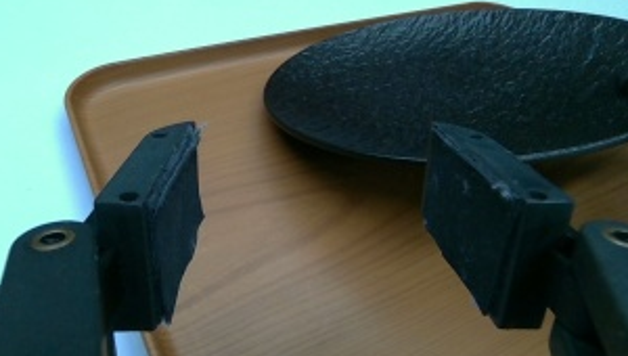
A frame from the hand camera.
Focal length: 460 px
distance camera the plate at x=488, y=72 Roughly 27.0 centimeters.
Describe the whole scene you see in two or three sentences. A brown tray with a wood-grain surface and a raised rim rests on a pale surface. A shallow black dish with a rough texture lies on it, running out of view on the right. My two black gripper fingers are open, one on each side of the view.
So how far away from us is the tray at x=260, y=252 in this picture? About 19.7 centimeters.
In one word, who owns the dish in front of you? Unknown
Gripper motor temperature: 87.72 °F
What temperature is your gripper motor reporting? 87.72 °F
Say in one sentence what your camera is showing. A black, textured oval dish sits on a brown wood-grain tray, with the two dark fingers of my gripper in the foreground.
